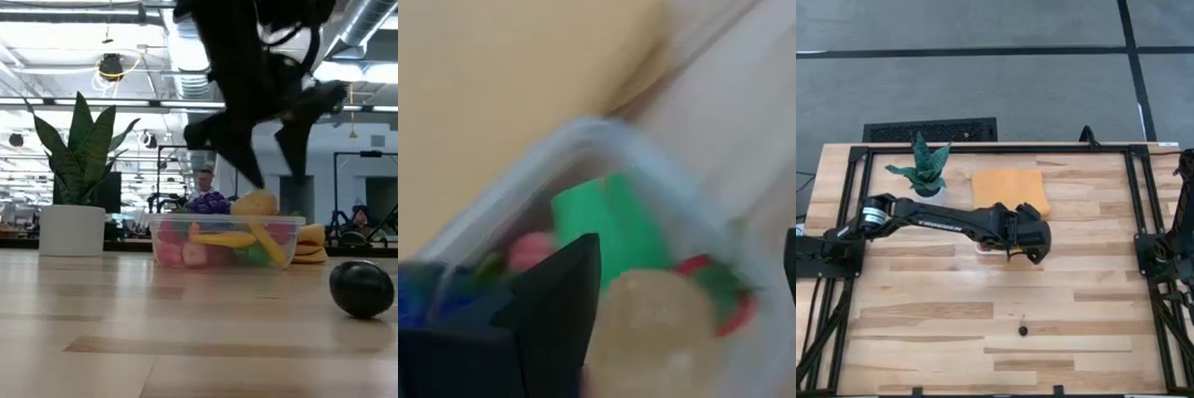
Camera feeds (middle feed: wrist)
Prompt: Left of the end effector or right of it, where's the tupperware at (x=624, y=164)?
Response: left

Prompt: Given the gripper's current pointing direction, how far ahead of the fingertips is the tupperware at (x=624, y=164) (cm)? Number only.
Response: 5.9

